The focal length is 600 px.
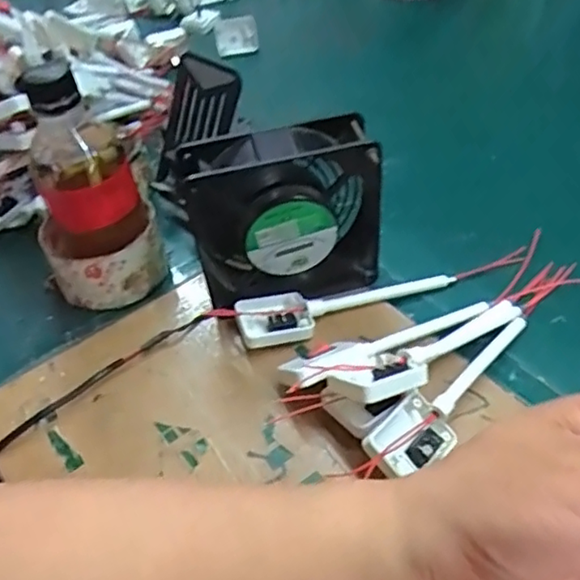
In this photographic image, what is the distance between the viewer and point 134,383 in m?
0.39

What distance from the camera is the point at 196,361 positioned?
1.314ft

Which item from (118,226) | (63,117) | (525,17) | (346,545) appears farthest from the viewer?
(525,17)

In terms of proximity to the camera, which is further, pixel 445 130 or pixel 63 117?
pixel 445 130

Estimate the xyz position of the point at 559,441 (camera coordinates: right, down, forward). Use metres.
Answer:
(0.094, 0.053, 0.209)

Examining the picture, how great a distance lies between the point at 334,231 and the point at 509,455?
203 mm

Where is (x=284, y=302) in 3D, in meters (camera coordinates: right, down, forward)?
(-0.004, 0.009, 0.415)

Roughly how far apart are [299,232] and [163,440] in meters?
0.15

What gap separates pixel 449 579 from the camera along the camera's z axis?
0.21 m

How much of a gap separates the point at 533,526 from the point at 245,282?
0.25m

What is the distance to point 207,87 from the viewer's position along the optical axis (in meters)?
0.46

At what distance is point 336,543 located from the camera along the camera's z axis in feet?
0.75

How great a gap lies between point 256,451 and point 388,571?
0.14m

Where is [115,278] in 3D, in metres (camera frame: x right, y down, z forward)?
(-0.122, -0.008, 0.420)

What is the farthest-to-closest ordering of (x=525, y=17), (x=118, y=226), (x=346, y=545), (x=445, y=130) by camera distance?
(x=525, y=17), (x=445, y=130), (x=118, y=226), (x=346, y=545)

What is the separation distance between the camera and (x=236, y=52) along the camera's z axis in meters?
0.70

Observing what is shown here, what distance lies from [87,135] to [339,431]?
0.824 feet

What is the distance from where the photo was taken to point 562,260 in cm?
43.6

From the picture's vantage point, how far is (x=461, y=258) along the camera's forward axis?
0.45 metres

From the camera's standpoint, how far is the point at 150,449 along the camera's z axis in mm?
355

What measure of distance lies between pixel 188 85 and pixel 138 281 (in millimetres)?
155

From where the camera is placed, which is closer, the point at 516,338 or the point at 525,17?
the point at 516,338

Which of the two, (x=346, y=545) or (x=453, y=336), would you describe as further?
(x=453, y=336)
